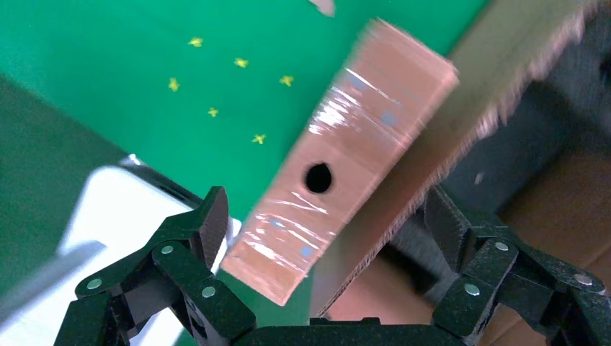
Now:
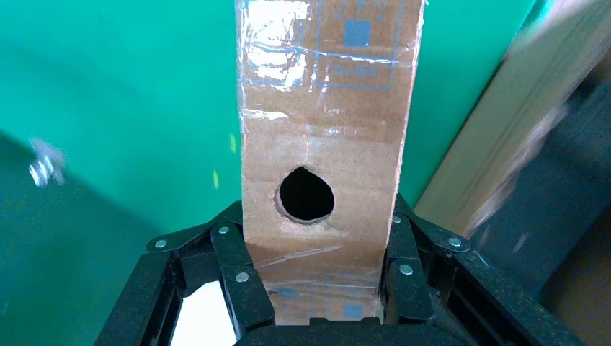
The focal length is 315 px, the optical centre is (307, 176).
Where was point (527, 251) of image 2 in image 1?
[487, 186]
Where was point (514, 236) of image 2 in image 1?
[479, 170]
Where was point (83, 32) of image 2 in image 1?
out of view
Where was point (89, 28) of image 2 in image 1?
out of view
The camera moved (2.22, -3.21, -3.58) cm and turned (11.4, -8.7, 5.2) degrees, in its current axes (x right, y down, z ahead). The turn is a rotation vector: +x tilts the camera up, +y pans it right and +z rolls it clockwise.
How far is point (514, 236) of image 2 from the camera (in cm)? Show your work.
Same point in image 1: (479, 170)
Lens distortion: small
With the camera's turn undone = (479, 170) rotated by (-11.4, 8.7, -5.2) degrees = (551, 216)
Shift in x = 551 − 514 = 37 px
Pixels from centre = 551 − 307 = 244 px
Depth = (focal length × move right − pixels from centre × move ahead) / shift = (315 × 2.22 − 244 × (-3.58)) / 37 = (699.3 − (-873.52)) / 37 = 1572.82 / 37 = 42.5 cm
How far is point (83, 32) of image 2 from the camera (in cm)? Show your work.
Same point in image 1: out of view, so can't triangulate
Estimated depth ≈ 51.0 cm
